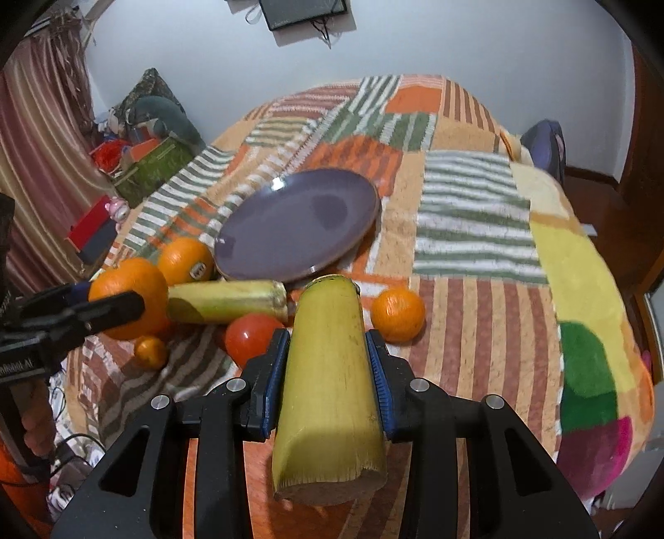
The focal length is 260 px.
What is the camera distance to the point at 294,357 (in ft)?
0.314

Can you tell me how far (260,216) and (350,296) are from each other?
224 mm

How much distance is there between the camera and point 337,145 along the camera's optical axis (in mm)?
376

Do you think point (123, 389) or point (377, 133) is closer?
point (123, 389)

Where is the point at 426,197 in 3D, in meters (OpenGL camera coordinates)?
(0.111, 0.085, -0.257)

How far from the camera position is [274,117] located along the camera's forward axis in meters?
0.508

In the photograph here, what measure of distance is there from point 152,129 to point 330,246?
1.651 m

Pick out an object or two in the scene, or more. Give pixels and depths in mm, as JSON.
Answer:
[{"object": "striped patchwork blanket", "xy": [477, 290], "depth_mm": 174}, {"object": "sticker", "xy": [198, 271], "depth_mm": 229}, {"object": "plate", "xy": [299, 221], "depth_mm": 284}, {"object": "red tomato", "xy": [251, 338], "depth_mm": 157}, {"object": "tiny orange", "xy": [150, 352], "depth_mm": 186}]

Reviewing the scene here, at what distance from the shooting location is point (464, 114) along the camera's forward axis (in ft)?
1.290

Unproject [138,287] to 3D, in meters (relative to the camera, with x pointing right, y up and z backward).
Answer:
(-0.113, -0.008, -0.126)

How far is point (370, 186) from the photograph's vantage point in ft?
0.865

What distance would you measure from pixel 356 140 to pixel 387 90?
0.277 meters

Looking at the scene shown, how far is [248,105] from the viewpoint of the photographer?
1.211 meters

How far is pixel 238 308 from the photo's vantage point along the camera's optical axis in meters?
0.186

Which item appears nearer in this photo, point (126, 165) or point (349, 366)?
point (349, 366)

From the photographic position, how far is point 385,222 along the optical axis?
0.797ft

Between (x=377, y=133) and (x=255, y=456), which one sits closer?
(x=255, y=456)

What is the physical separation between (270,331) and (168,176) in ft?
5.254
